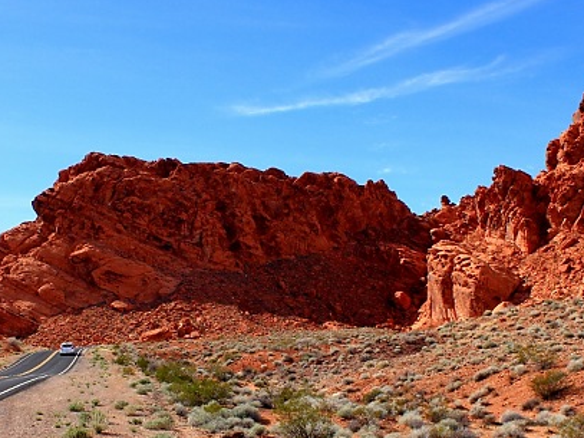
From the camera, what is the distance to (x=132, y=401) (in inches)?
957

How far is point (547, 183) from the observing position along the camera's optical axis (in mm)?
63716

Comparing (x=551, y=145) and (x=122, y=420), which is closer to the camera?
(x=122, y=420)

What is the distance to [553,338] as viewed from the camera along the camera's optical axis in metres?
28.1

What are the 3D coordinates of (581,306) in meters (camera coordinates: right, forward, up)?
(15.83, 36.74, -4.88)

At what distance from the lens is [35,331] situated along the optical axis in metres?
72.1

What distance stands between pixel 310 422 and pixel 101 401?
10751 millimetres

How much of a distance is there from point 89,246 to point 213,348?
113ft

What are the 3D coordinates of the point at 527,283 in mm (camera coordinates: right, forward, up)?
(19629, 56124, -5534)

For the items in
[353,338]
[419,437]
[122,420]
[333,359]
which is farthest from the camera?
[353,338]

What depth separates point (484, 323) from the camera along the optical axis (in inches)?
1524

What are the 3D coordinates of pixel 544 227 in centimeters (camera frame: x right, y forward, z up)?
(2312, 6221, -96)

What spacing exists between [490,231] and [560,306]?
3058 cm

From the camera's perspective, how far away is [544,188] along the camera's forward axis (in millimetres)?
63875

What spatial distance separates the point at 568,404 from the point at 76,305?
65.2 meters

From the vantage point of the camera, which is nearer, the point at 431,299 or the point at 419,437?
the point at 419,437

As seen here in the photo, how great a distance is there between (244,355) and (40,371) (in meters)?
12.8

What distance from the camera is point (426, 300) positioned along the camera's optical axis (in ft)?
229

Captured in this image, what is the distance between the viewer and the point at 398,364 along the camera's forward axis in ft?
97.1

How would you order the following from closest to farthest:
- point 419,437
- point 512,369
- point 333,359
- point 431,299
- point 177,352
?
1. point 419,437
2. point 512,369
3. point 333,359
4. point 177,352
5. point 431,299

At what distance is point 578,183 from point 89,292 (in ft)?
173

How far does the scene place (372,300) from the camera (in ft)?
258

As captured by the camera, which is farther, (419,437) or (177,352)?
(177,352)
